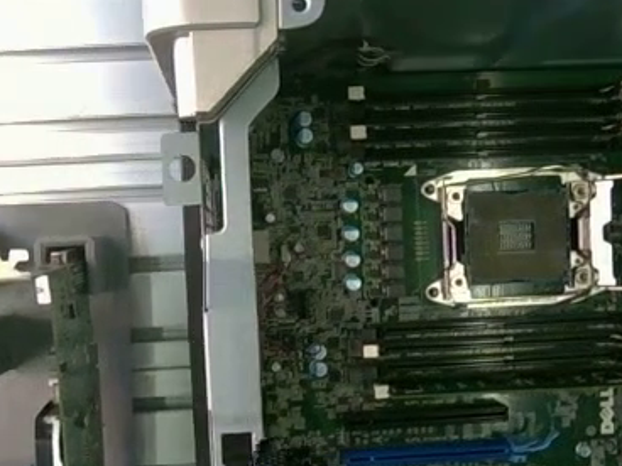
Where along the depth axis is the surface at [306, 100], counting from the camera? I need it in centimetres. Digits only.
36
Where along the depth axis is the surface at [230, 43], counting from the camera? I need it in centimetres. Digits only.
21
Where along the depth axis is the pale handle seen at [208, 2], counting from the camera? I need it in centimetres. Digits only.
21
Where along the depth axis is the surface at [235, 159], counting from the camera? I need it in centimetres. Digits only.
22
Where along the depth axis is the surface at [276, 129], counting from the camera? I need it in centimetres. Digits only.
36
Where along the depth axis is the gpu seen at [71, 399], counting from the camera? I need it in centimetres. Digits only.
30
